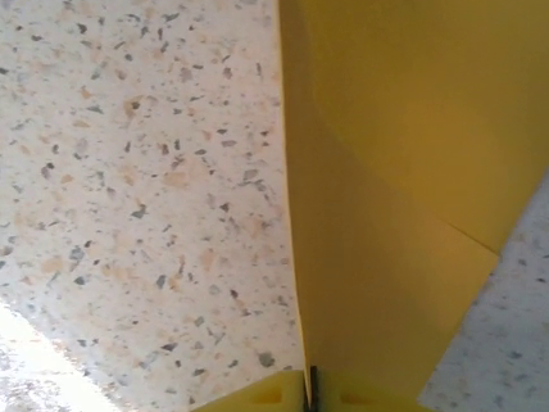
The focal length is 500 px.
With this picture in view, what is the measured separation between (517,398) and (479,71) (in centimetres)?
8.0

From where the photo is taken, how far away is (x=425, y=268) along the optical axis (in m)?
0.118

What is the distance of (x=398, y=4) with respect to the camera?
0.400 feet

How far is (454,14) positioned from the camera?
122 mm

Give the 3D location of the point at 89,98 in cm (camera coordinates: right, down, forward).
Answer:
(-4.5, -2.6, 12.4)

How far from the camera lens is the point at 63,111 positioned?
0.124 meters

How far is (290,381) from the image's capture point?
0.273ft

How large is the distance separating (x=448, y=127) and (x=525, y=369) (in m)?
0.061

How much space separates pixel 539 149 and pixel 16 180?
0.127 meters

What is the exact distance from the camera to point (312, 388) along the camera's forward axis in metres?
0.080

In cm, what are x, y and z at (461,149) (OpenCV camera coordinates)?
(4.6, -1.4, 12.0)

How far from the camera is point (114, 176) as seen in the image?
122 millimetres

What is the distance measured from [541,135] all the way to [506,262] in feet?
0.108

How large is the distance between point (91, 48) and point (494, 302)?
0.379ft

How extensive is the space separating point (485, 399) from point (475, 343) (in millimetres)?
14

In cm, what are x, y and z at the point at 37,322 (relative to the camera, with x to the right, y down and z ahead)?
(-5.5, 2.7, 12.0)

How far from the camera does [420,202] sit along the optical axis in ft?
0.392

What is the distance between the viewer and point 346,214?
0.392ft
